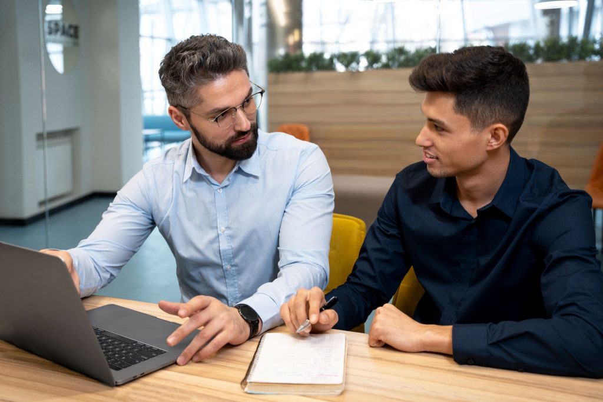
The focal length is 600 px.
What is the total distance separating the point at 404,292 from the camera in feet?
6.25

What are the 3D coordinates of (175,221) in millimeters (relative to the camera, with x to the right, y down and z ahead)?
(-413, 67, 1962)

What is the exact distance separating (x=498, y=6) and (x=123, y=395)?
385 centimetres

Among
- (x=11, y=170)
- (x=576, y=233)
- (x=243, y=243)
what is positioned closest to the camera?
(x=576, y=233)

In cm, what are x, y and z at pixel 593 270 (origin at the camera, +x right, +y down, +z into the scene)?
(67, 16, 137)

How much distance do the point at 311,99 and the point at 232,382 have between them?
3.46 m

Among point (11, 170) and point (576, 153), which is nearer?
point (576, 153)

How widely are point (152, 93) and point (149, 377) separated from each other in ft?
13.0

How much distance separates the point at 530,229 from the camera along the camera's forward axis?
155 centimetres

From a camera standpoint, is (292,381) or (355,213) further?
(355,213)

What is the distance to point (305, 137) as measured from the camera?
450 centimetres

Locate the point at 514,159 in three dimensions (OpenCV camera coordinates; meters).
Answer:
(0.58, -0.11, 1.63)

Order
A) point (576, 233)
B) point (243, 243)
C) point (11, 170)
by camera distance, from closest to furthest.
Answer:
point (576, 233) < point (243, 243) < point (11, 170)

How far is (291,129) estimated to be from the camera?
4.54 metres

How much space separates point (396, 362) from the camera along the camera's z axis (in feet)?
4.08

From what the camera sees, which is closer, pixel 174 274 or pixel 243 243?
pixel 243 243

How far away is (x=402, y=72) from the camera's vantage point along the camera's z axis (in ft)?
14.0

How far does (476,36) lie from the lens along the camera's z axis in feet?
13.7

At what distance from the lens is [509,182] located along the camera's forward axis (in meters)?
1.61

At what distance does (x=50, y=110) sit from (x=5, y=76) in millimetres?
418

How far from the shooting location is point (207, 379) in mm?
1182

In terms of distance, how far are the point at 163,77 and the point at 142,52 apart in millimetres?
3063

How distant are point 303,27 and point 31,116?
2.30 m
